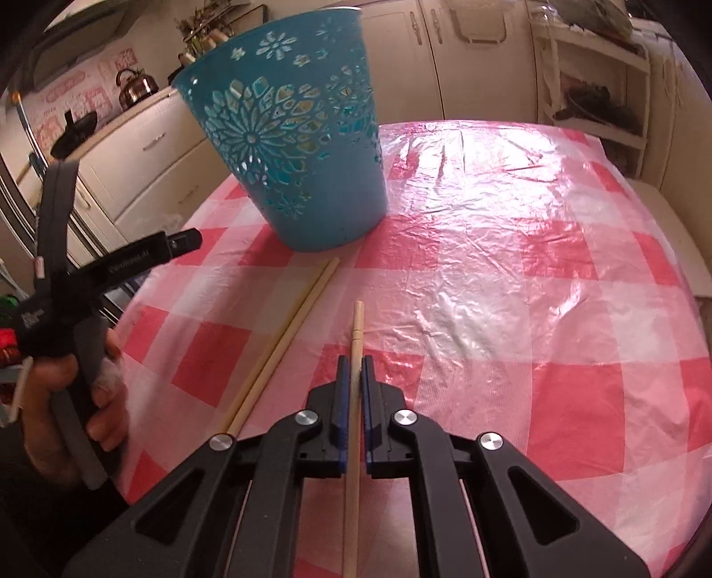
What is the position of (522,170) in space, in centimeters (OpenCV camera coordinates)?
(15.5, -11.8, 20.0)

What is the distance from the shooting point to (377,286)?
16.7 centimetres

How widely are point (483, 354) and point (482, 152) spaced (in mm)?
221

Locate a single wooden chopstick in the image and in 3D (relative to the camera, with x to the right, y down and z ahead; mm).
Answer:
[357, 319], at (1, 12, 149)

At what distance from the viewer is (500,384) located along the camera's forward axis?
0.109m

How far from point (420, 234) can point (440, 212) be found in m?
0.029

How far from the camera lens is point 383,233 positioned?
196mm

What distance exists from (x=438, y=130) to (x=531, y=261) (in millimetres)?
237

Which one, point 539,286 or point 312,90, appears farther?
point 539,286

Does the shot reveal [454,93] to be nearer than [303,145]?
No

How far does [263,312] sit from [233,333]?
0.084 feet

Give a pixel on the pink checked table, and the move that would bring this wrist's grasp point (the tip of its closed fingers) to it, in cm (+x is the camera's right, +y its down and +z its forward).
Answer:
(533, 266), offset (10.8, -5.5, 1.3)

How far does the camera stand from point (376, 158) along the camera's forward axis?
170mm

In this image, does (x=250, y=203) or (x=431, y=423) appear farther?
(x=250, y=203)

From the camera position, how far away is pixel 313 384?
0.137 meters

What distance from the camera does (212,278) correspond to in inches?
8.71

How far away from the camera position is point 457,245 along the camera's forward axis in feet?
0.556

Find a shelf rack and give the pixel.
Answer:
[591,89]

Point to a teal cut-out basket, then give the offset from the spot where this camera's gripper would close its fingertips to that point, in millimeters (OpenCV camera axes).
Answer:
(303, 147), offset (-30, -120, 4)

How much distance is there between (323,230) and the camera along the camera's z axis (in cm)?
18.5

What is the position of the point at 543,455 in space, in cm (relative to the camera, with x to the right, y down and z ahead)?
(7.9, 6.7, 8.1)
